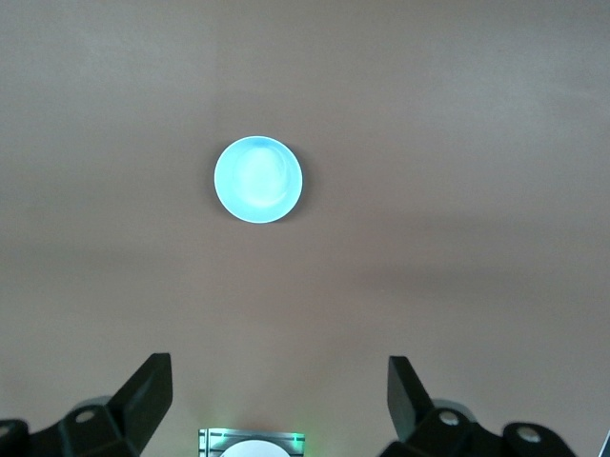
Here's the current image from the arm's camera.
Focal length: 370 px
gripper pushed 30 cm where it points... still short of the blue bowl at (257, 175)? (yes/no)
yes

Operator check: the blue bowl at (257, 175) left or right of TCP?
left

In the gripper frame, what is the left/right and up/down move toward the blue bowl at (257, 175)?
left: 5.8 cm / up: 9.5 cm

